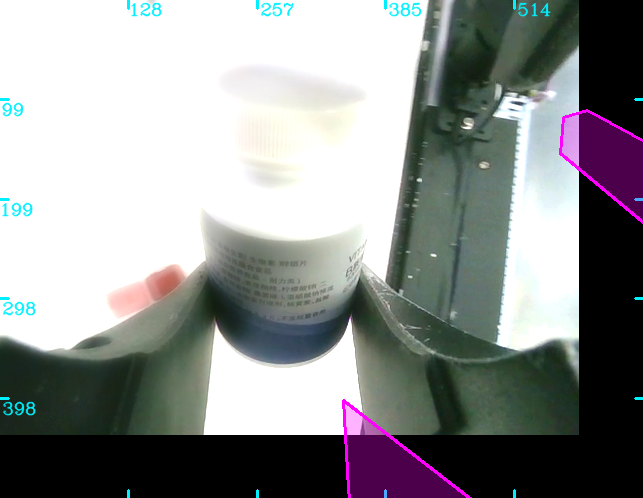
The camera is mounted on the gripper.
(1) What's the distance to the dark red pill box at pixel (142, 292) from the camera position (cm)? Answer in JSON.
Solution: {"estimate_cm": 39.0}
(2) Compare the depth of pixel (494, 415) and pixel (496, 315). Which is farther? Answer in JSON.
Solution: {"estimate": "pixel (496, 315)"}
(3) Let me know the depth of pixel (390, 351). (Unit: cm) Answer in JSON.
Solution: {"estimate_cm": 8.3}
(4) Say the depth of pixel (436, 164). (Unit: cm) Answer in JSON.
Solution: {"estimate_cm": 46.0}
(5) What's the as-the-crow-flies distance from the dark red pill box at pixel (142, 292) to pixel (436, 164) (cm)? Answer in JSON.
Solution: {"estimate_cm": 36.4}
